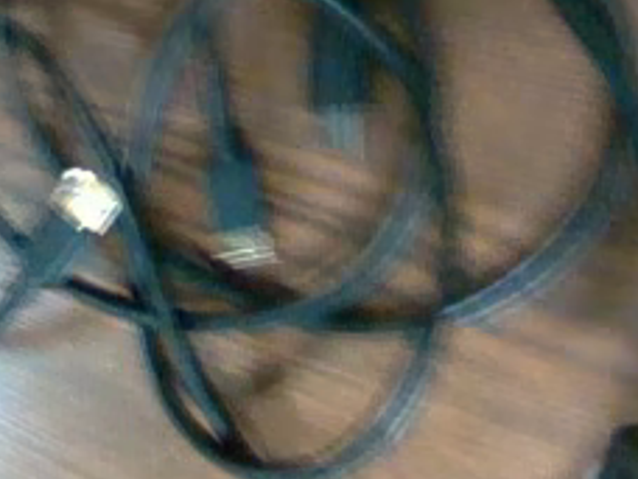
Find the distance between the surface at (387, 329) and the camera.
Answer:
228 millimeters.
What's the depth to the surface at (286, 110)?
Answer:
232 millimeters.
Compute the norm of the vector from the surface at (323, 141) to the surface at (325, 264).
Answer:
31 millimeters.
